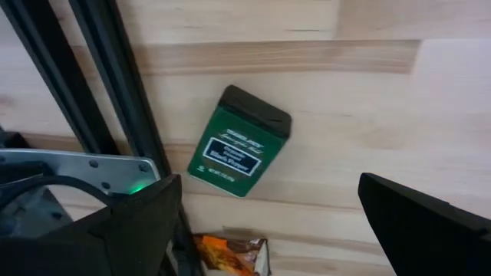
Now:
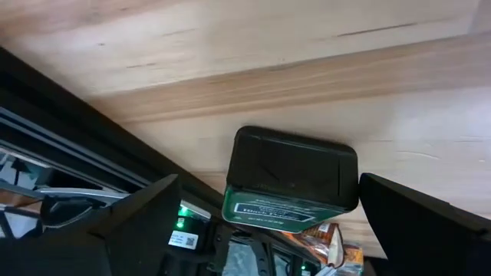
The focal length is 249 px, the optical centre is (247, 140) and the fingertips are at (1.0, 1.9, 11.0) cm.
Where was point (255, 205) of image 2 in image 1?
[223, 143]
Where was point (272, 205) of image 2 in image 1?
[236, 142]
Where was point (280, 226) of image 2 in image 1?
[230, 186]
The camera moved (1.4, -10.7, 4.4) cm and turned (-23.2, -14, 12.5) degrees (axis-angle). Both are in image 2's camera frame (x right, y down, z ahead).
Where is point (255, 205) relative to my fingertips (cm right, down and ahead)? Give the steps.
Match in image 1: (223, 143)
Lens distortion: small
With the camera's turn undone = (223, 143) rotated by (23.2, 14, -12.5) degrees = (275, 36)
Parallax in y = 36 − 205 = -169 px
Pixels from centre = 36 − 140 = -104 px
Depth = (focal length × move down − pixels from centre × move ahead) / parallax = (249 × (-10.7) − (-104) × 4.4) / (-169) = (-2664.3 − (-457.6)) / (-169) = -2206.7 / (-169) = 13.1 cm
Right of the camera = (x − centre x) × depth / focal length = (255 − 247) × 13.1 / 249 = 0.4 cm
Down from the camera = (y − centre y) × depth / focal length = (205 − 140) × 13.1 / 249 = 3.4 cm
From the fingertips = (right, down, depth) − fingertips = (0.4, 3.4, 13.1) − (1.0, 1.9, 11.0) = (-0.6, 1.5, 2.1) cm
Between the fingers? no
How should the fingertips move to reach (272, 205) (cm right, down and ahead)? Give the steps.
Match in image 1: (236, 142)
Lens distortion: small
With the camera's turn undone = (236, 142) rotated by (23.2, 14, -12.5) degrees = (288, 30)
Parallax in y = 30 − 205 = -175 px
Pixels from centre = 30 − 140 = -110 px
Depth = (focal length × move down − pixels from centre × move ahead) / parallax = (249 × (-10.7) − (-110) × 4.4) / (-175) = (-2664.3 − (-484)) / (-175) = -2180.3 / (-175) = 12.5 cm
Right of the camera = (x − centre x) × depth / focal length = (272 − 247) × 12.5 / 249 = 1.3 cm
Down from the camera = (y − centre y) × depth / focal length = (205 − 140) × 12.5 / 249 = 3.3 cm
From the fingertips = (right, down, depth) − fingertips = (1.3, 3.3, 12.5) − (1.0, 1.9, 11.0) = (0.3, 1.4, 1.5) cm
Between the fingers? no
